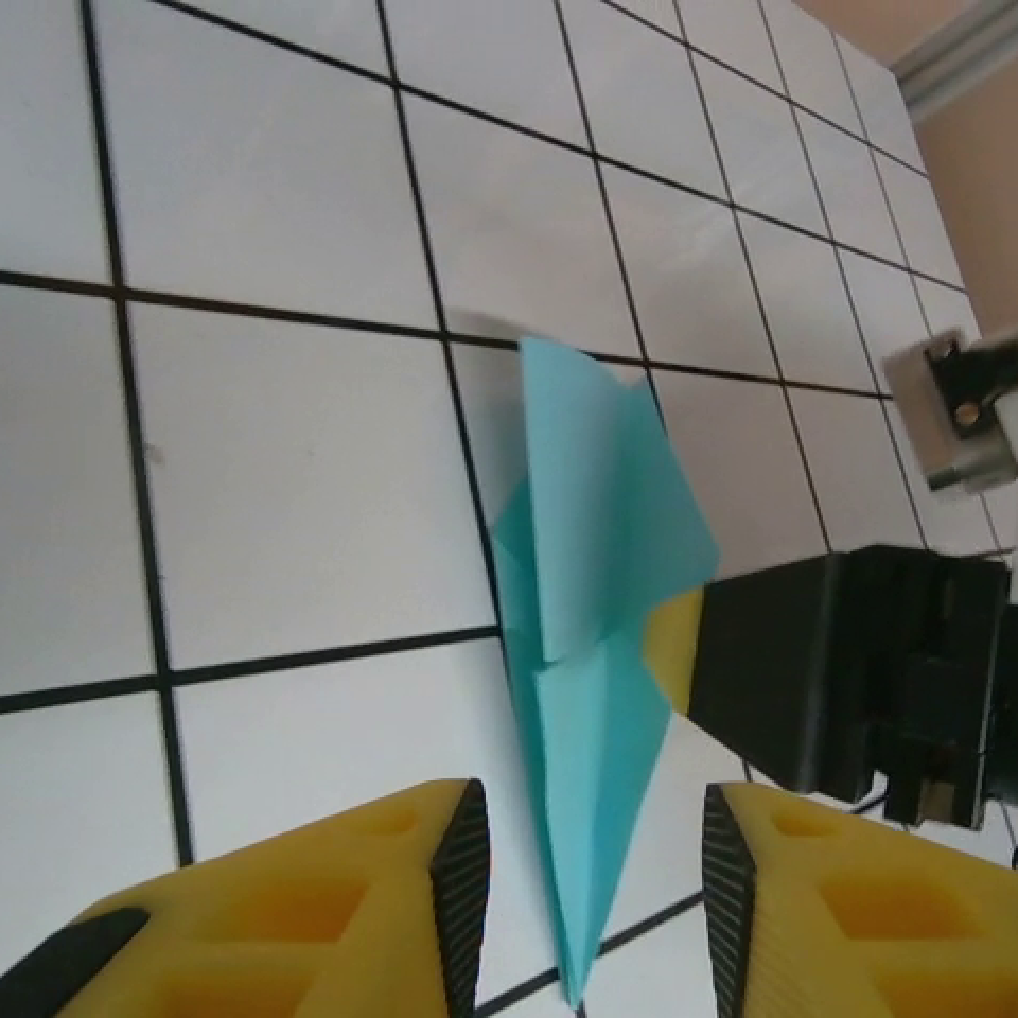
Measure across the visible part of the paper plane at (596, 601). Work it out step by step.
Real size: about 18.5 cm
Edge pixels: (549, 911), (629, 387)
Size in pixels = sqrt((629 - 549)^2 + (911 - 387)^2) = 530 px
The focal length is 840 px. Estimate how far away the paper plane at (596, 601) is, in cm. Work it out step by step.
Distance from the camera = focal length * real size / size in pixels = 840 * 18.5 / 530 = 29.3 cm
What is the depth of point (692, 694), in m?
0.226
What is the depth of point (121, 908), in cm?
6.4
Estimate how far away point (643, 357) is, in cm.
35.1
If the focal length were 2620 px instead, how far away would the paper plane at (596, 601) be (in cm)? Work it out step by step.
Distance from the camera = focal length * real size / size in pixels = 2620 * 18.5 / 530 = 91.5 cm
